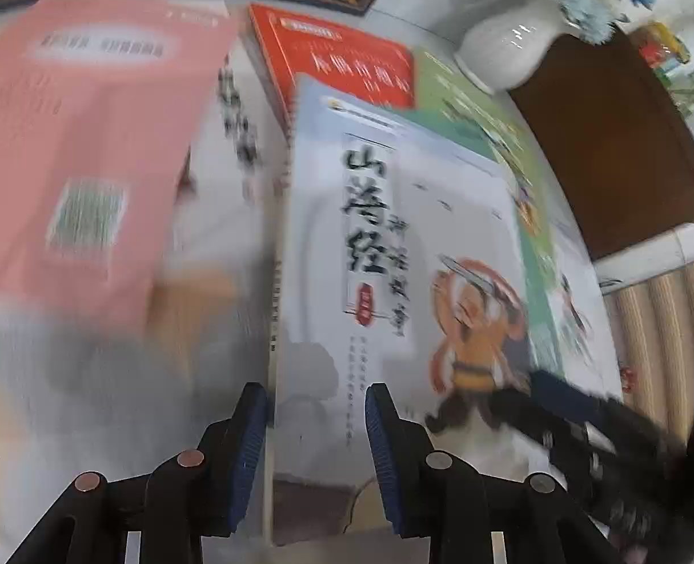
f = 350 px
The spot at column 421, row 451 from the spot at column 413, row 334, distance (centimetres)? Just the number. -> 8.1
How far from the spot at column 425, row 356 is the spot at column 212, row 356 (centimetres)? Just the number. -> 9.5
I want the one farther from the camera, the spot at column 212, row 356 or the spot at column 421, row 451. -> spot at column 212, row 356
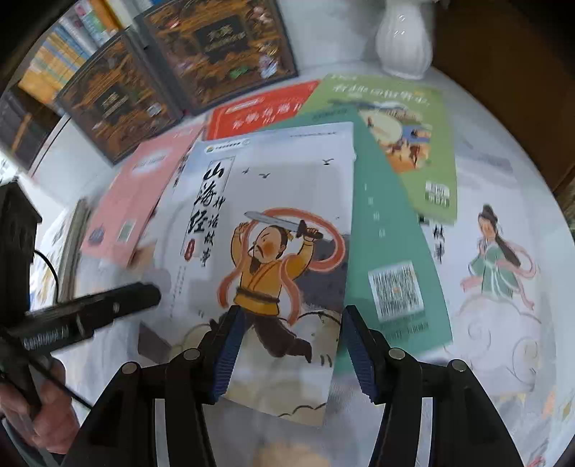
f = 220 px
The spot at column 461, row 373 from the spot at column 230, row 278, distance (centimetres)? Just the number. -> 14.3
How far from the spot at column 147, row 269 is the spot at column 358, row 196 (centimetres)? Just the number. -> 20.0
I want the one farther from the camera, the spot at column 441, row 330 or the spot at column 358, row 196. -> spot at column 358, row 196
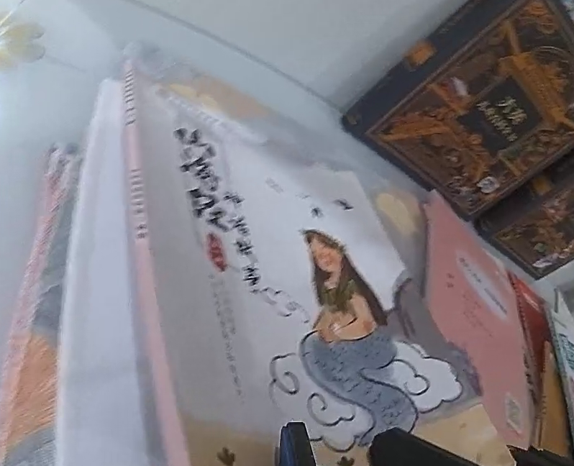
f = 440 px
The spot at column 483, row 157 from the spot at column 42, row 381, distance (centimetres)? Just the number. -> 41.7
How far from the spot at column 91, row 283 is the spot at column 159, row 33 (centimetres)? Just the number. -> 23.0
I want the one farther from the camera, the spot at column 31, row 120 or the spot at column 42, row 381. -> spot at column 31, row 120
